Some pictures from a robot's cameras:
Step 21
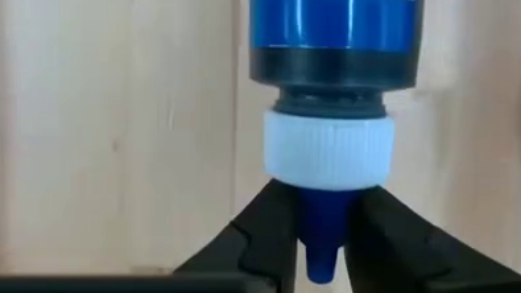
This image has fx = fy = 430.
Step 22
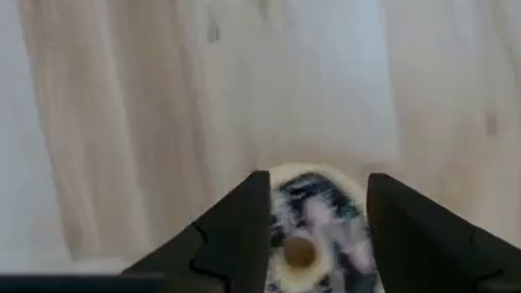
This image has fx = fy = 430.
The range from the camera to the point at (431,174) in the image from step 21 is 17.7 centimeters.
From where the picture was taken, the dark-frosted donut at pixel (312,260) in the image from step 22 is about 19.2 centimeters away.
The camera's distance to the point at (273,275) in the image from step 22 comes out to 19.4 centimeters.
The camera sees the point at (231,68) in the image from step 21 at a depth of 17.3 centimeters.
